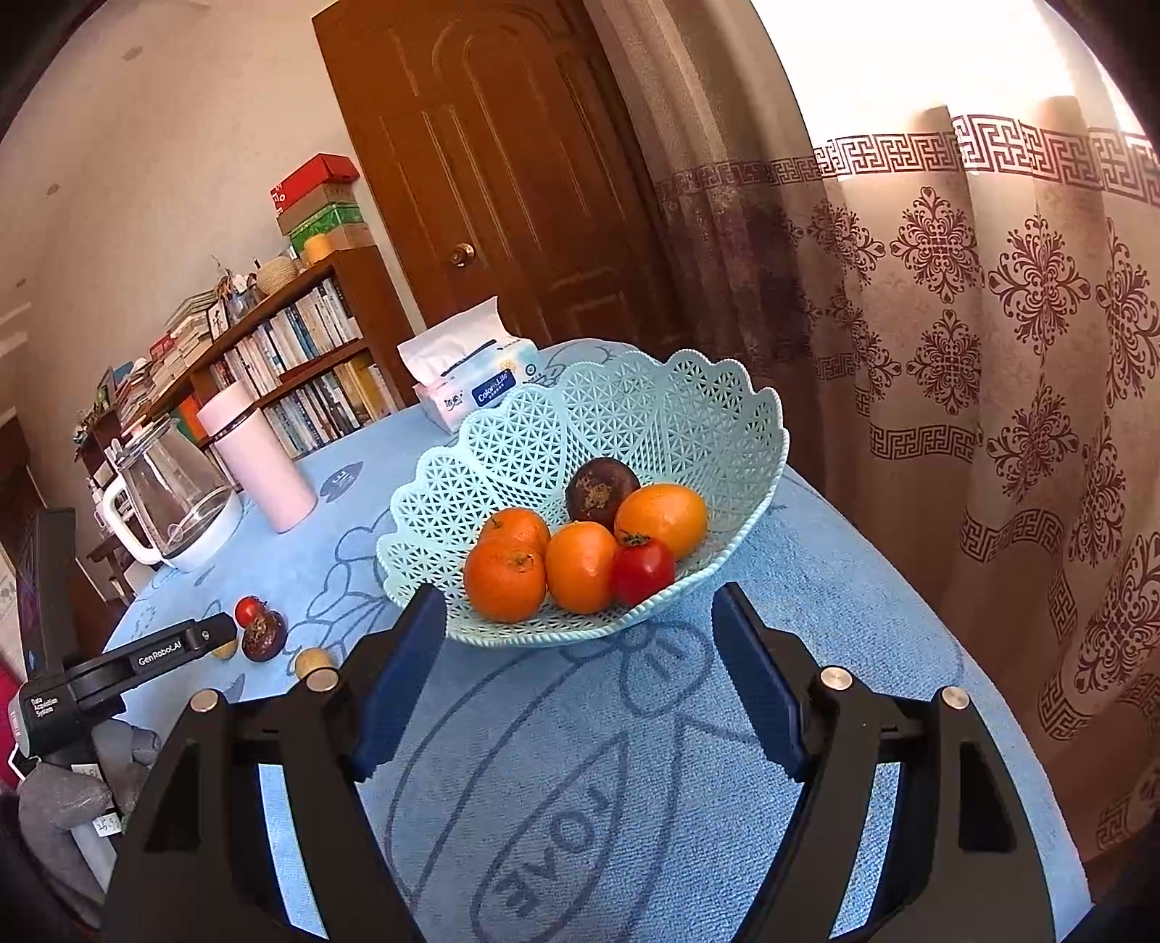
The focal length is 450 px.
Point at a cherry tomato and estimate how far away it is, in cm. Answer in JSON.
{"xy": [646, 564], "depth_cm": 16.8}
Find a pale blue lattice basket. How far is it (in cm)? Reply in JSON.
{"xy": [686, 421], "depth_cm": 26.4}
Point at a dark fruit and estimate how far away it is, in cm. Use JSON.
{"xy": [263, 636], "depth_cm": 23.7}
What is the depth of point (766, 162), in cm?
61.0
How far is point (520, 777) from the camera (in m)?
0.141
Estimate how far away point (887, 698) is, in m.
0.064
